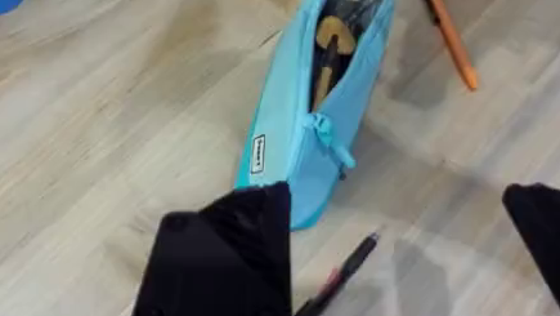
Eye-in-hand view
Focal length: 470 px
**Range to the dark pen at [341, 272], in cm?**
40.2 centimetres

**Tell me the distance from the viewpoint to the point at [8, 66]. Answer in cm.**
45.9 centimetres

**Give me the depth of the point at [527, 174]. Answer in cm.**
44.2 centimetres

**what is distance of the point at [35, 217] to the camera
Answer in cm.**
41.2 centimetres

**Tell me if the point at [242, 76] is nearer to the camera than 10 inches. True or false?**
false

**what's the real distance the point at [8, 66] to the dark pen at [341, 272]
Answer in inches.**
14.6 inches

